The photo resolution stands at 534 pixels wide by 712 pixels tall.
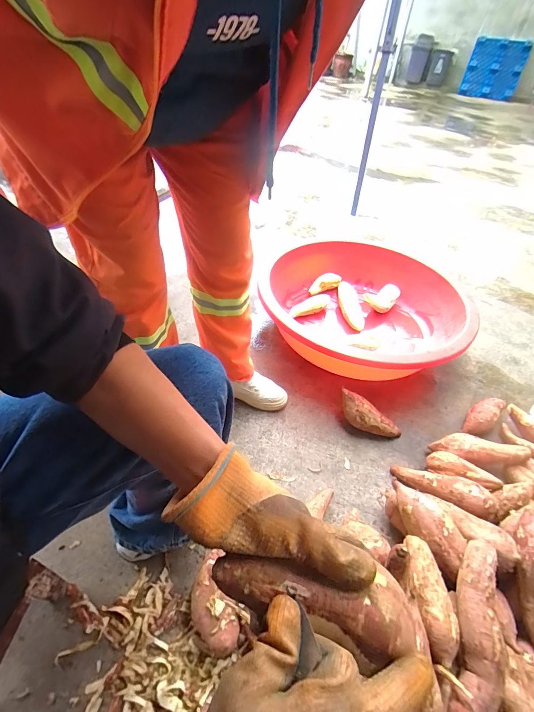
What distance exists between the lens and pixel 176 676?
0.550m

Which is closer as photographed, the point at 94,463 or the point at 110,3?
the point at 110,3

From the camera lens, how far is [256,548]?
246 mm

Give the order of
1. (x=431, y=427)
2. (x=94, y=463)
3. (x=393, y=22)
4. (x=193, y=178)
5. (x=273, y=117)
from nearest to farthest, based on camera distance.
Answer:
(x=94, y=463) < (x=273, y=117) < (x=193, y=178) < (x=431, y=427) < (x=393, y=22)

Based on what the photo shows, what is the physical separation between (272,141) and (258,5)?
10.46 inches

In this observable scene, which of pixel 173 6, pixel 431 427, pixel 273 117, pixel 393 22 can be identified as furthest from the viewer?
pixel 393 22

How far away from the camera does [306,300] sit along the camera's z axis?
4.288 ft

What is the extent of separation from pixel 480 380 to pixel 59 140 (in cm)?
123.1

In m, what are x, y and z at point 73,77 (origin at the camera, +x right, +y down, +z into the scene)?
(-0.209, -0.301, 0.365)

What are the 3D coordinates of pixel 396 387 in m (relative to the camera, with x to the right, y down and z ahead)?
(0.415, 0.103, 1.084)

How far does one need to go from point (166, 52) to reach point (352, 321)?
1165 mm

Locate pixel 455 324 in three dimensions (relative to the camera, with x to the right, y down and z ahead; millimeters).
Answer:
(628, -106, 1123)

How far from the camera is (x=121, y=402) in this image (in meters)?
0.315

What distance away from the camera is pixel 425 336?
3.984ft

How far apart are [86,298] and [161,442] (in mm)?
140

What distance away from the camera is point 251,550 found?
0.812ft

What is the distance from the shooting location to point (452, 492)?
71.6cm

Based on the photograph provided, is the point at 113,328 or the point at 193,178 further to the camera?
the point at 193,178

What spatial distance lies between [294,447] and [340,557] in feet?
1.306

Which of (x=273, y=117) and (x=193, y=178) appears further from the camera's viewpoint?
(x=193, y=178)

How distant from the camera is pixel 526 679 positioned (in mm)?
540

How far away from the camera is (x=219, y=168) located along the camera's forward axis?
1.883ft

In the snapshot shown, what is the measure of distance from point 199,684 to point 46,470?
1.561ft
